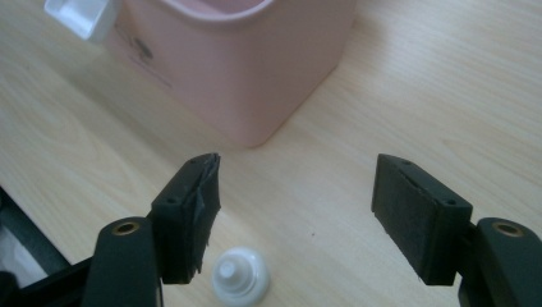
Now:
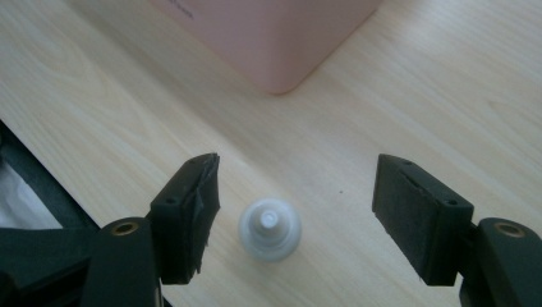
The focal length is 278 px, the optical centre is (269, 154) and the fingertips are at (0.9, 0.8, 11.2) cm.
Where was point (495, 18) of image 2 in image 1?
[441, 66]
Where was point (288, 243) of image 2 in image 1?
[254, 289]
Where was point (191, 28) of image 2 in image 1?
[172, 94]
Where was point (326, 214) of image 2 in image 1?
[298, 257]
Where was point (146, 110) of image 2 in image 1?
[133, 169]
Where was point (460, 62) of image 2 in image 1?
[415, 106]
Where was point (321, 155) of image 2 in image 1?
[293, 200]
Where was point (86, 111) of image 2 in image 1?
[79, 174]
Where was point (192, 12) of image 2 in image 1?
[170, 83]
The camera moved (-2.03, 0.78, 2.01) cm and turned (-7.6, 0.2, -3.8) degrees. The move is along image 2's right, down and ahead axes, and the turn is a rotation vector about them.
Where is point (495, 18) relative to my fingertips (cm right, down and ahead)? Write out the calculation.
Match in image 1: (441, 66)
Lens distortion: small
Corrected for the turn = (441, 66) rotated by (7.6, -0.2, 3.8) degrees = (455, 36)
Parallax in x = 455 − 495 = -40 px
Pixels from centre = 455 − 269 = 186 px
Depth = (focal length × move right − pixels from centre × move ahead) ÷ parallax = (278 × (-2.03) − 186 × 2.01) ÷ (-40) = (-564.34 − 373.86) ÷ (-40) = -938.2 ÷ (-40) = 23.5 cm
Right of the camera = (x − centre x) × depth ÷ focal length = (495 − 269) × 23.5 ÷ 278 = 19.1 cm
Down from the camera = (y − centre y) × depth ÷ focal length = (18 − 154) × 23.5 ÷ 278 = -11.5 cm
From the fingertips = (right, down, depth) − fingertips = (19.1, -11.5, 23.5) − (0.9, 0.8, 11.2) = (18.2, -12.3, 12.3) cm
Between the fingers? no
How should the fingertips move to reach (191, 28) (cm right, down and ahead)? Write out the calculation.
Match in image 1: (172, 94)
Lens distortion: small
Corrected for the turn = (172, 94) rotated by (7.6, -0.2, 3.8) degrees = (173, 47)
Parallax in y = 47 − 28 = 19 px
Pixels from centre = 47 − 154 = -107 px
Depth = (focal length × move down − pixels from centre × move ahead) ÷ parallax = (278 × 0.78 − (-107) × 2.01) ÷ 19 = (216.84 − (-215.07)) ÷ 19 = 431.91 ÷ 19 = 22.7 cm
Right of the camera = (x − centre x) × depth ÷ focal length = (191 − 269) × 22.7 ÷ 278 = -6.4 cm
Down from the camera = (y − centre y) × depth ÷ focal length = (28 − 154) × 22.7 ÷ 278 = -10.3 cm
From the fingertips = (right, down, depth) − fingertips = (-6.4, -10.3, 22.7) − (0.9, 0.8, 11.2) = (-7.3, -11.1, 11.5) cm
Between the fingers? no
